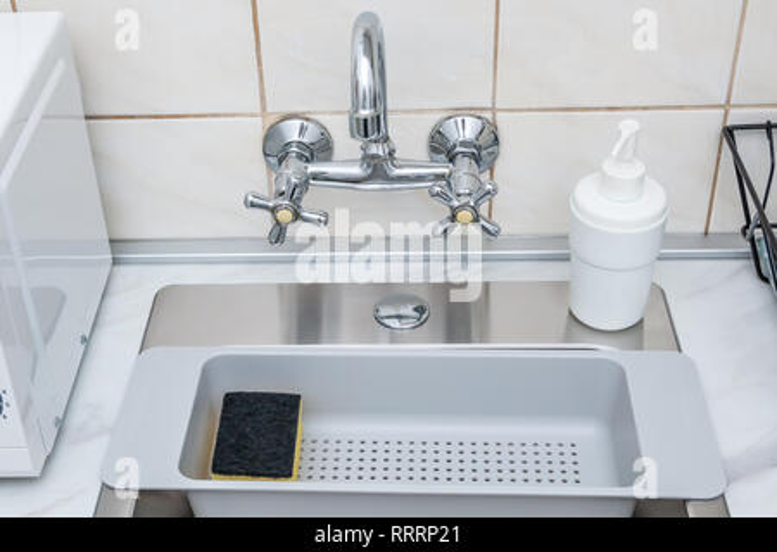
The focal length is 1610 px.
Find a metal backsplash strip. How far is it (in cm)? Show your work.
Location: (349, 249)
Edge pixels: (116, 254), (743, 249)
Size in pixels = sqrt((743 - 116)^2 + (254 - 249)^2) = 627 px
Real size: about 53.9 cm
Distance from the camera = focal length * real size / size in pixels = 1610 * 53.9 / 627 = 138.4 cm
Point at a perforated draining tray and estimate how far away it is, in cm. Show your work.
Location: (430, 430)
Edge pixels: (114, 430), (710, 435)
Size in pixels = sqrt((710 - 114)^2 + (435 - 430)^2) = 596 px
Real size: about 47.1 cm
Distance from the camera = focal length * real size / size in pixels = 1610 * 47.1 / 596 = 127.2 cm
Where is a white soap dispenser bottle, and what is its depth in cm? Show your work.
Location: (615, 238)
Edge pixels: (605, 328), (629, 121)
Size in pixels = sqrt((629 - 605)^2 + (328 - 121)^2) = 208 px
Real size: about 15.9 cm
Distance from the camera = focal length * real size / size in pixels = 1610 * 15.9 / 208 = 123.1 cm
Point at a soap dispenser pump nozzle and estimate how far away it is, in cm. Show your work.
Location: (624, 166)
Edge pixels: (619, 200), (629, 119)
Size in pixels = sqrt((629 - 619)^2 + (200 - 119)^2) = 82 px
Real size: about 6.2 cm
Distance from the camera = focal length * real size / size in pixels = 1610 * 6.2 / 82 = 121.7 cm
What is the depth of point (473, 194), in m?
1.234
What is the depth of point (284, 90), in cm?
130.9
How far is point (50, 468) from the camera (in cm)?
120.3
